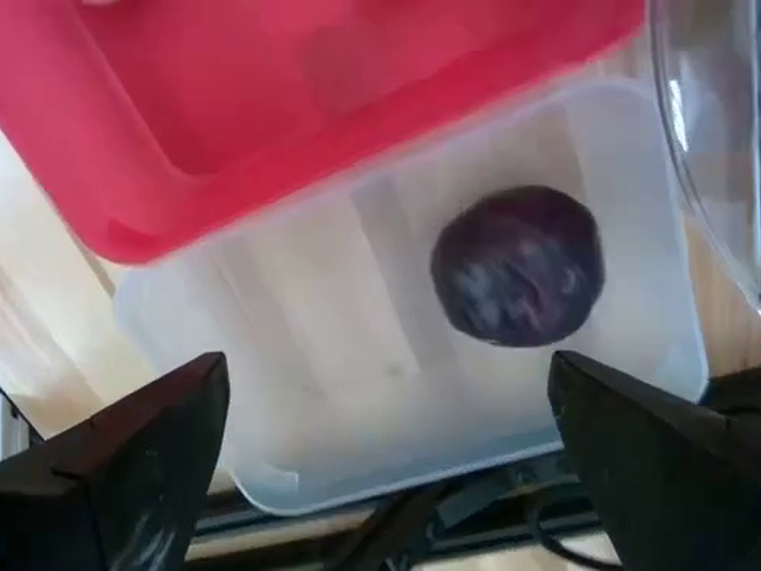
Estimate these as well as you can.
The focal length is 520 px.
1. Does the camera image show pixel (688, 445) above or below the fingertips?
In the camera image, pixel (688, 445) is below the fingertips.
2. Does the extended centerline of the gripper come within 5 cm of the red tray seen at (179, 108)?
Nope.
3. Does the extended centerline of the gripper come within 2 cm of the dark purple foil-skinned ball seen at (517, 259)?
Nope.
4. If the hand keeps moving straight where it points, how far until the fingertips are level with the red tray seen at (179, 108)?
Around 130 mm forward.
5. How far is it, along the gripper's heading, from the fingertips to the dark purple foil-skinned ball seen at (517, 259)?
85 mm along the approach axis.
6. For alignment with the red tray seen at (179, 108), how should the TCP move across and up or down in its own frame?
Move the gripper 78 mm left and 51 mm up.
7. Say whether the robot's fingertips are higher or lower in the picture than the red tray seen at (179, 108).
The robot's fingertips are lower in the picture.
